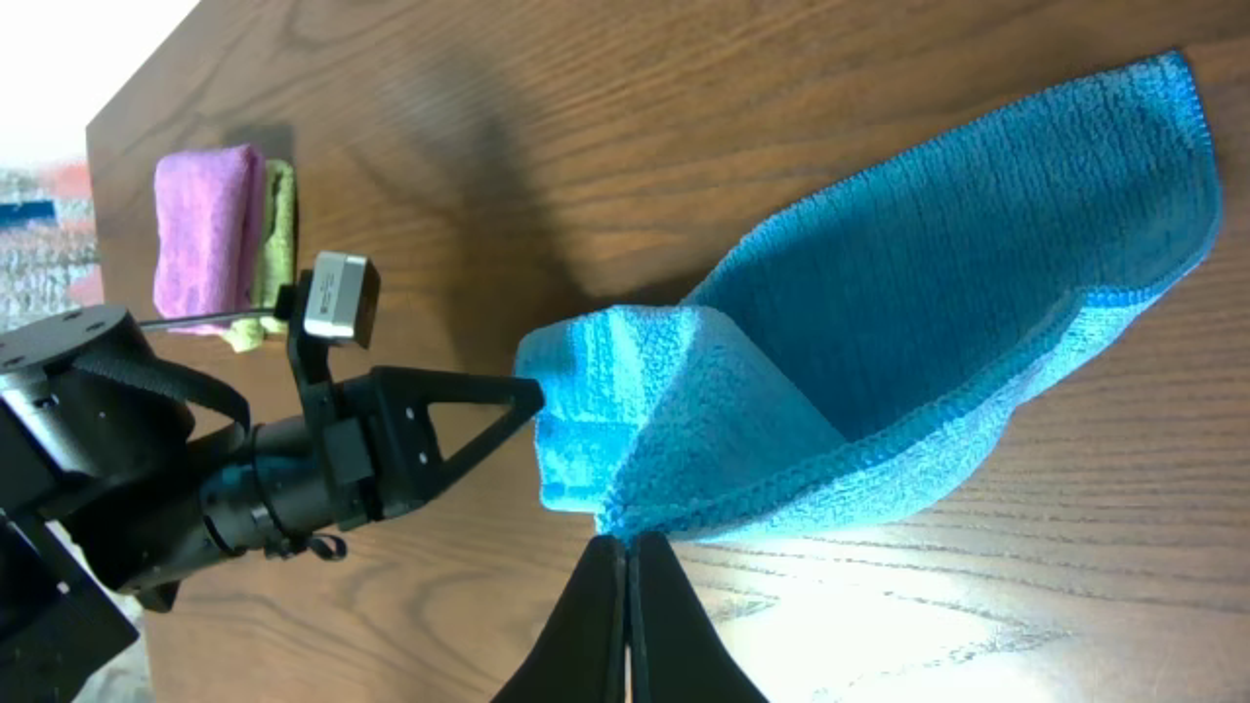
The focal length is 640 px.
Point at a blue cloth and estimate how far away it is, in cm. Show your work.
Pixel: (891, 274)
Edge pixels: (819, 192), (961, 481)
Span in the image = √((961 − 819)² + (481 − 192)²) = 322 px
True span ≈ 12.6 cm
Distance = focal length × true span / span in the image = 640 × 12.6 / 322 = 25.0 cm
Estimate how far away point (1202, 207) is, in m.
0.194
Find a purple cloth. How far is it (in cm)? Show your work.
Pixel: (209, 182)
Edge pixels: (209, 151), (209, 313)
Span in the image = 313 − 151 = 162 px
True span ≈ 13.1 cm
Distance = focal length × true span / span in the image = 640 × 13.1 / 162 = 51.8 cm
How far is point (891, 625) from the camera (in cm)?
26.8
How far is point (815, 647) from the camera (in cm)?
28.8
